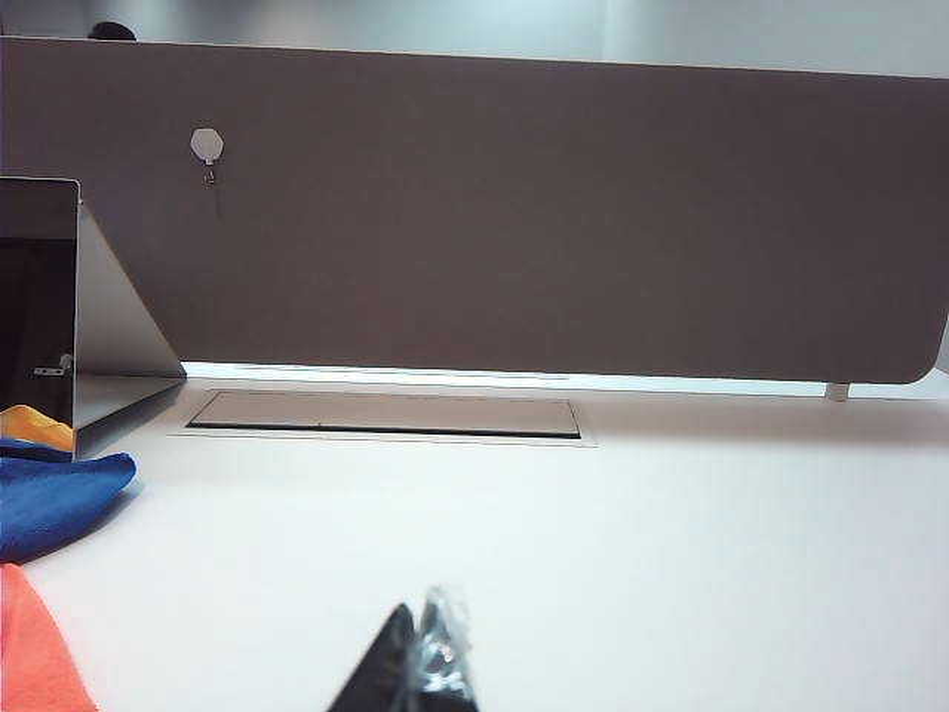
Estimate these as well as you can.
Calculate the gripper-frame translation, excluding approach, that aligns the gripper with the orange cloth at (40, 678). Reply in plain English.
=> To aim the arm at the orange cloth at (40, 678), jog it 20.1 centimeters to the left and 21.2 centimeters down.
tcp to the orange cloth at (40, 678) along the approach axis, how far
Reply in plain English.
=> Along where the gripper points, the separation between its tips and the orange cloth at (40, 678) is 12.2 centimeters.
